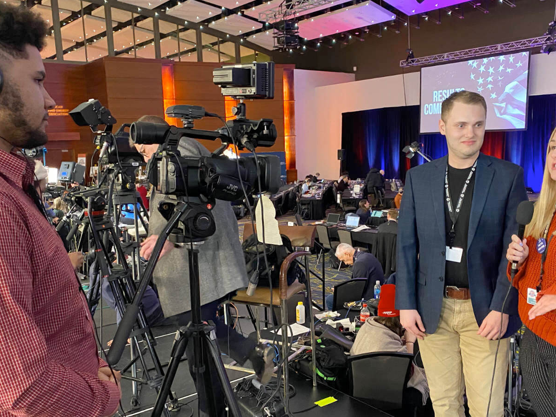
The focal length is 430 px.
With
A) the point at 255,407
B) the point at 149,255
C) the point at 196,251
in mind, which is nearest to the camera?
the point at 196,251

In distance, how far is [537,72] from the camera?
11110 millimetres

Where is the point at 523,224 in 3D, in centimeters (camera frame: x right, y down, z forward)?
(84, 5, 148)

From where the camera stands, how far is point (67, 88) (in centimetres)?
1253

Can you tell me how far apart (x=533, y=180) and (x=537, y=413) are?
13202 mm

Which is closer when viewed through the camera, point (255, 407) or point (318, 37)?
point (255, 407)

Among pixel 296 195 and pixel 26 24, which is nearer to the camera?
pixel 26 24

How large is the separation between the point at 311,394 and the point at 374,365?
1.53 feet

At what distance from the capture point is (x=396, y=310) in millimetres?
2221

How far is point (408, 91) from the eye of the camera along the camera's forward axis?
47.9 feet

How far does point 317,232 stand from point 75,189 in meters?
4.17

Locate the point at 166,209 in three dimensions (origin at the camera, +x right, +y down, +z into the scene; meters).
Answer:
(-0.41, 0.00, 1.58)

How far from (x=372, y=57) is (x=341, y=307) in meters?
14.6

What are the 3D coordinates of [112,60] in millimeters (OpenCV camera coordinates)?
(-4661, -4192, 12282)

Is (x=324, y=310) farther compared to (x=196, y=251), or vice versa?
(x=324, y=310)

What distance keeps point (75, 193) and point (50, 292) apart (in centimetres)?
172

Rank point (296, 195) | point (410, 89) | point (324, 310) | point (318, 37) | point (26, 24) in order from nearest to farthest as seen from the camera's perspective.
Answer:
point (26, 24) < point (324, 310) < point (296, 195) < point (410, 89) < point (318, 37)

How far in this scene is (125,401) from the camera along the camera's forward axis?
269cm

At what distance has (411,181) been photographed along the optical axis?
198 cm

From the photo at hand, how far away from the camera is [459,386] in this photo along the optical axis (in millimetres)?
1934

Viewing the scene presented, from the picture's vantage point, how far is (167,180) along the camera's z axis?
1416 mm

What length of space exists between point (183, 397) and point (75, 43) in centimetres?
1409

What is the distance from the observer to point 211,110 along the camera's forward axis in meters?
14.1
